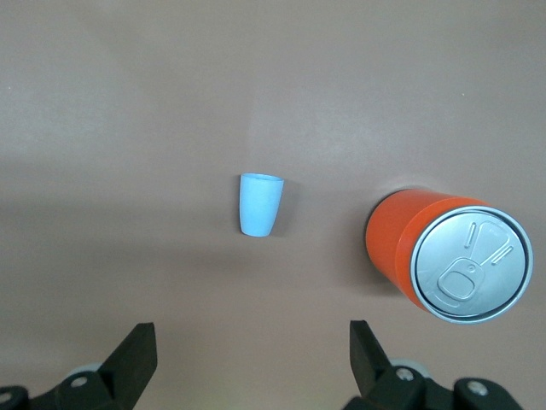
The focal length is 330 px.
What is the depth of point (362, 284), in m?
0.658
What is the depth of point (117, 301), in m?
0.668
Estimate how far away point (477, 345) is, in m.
0.670
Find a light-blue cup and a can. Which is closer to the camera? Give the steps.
Light-blue cup: pixel (260, 194), depth ≈ 57.1 cm
Can: pixel (455, 254), depth ≈ 43.9 cm
Compare the depths: 43.9 < 57.1
Answer: can
